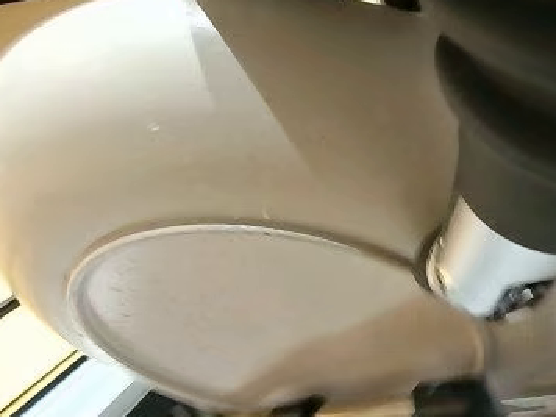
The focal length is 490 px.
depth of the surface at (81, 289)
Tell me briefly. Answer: About 14.5 cm from the camera.
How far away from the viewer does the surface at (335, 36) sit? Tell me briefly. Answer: 10.5 cm, roughly.
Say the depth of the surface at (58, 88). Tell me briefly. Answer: Its depth is about 12.1 cm.
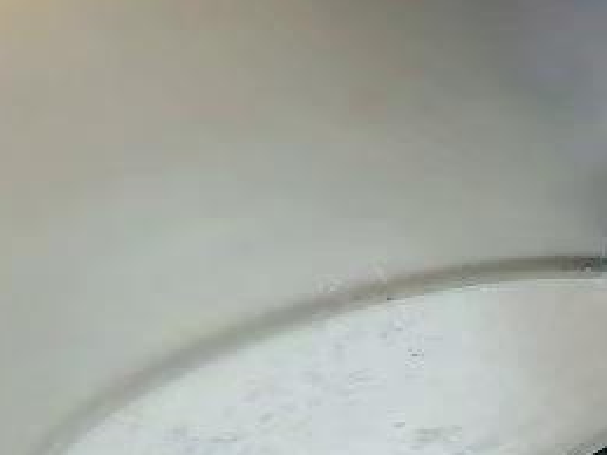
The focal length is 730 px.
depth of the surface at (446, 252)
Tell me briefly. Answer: About 11.5 cm from the camera.
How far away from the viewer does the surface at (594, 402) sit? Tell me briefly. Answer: 20.6 cm, roughly.
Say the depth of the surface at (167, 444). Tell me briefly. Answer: Its depth is about 16.6 cm.
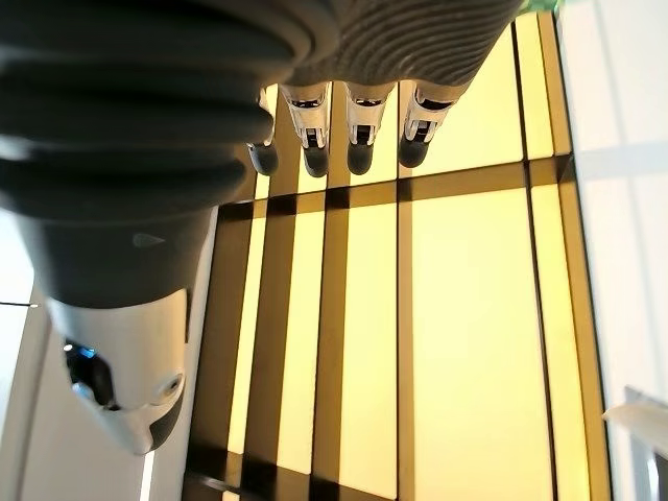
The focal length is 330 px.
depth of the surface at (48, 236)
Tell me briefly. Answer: About 5.9 cm from the camera.
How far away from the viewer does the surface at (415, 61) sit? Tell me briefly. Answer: 8.1 cm, roughly.
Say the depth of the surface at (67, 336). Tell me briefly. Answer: Its depth is about 7.0 cm.
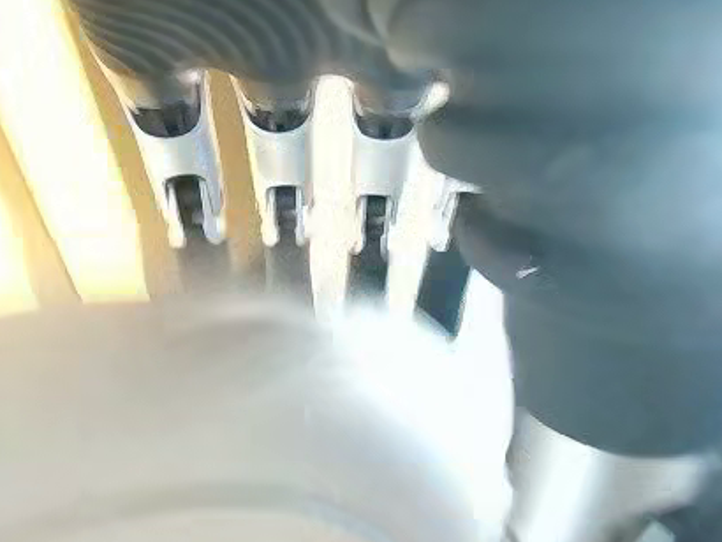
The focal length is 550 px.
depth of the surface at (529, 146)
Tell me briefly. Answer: About 7.5 cm from the camera.
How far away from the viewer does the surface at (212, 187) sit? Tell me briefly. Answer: 16.0 cm, roughly.
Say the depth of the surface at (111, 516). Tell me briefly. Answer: Its depth is about 16.0 cm.
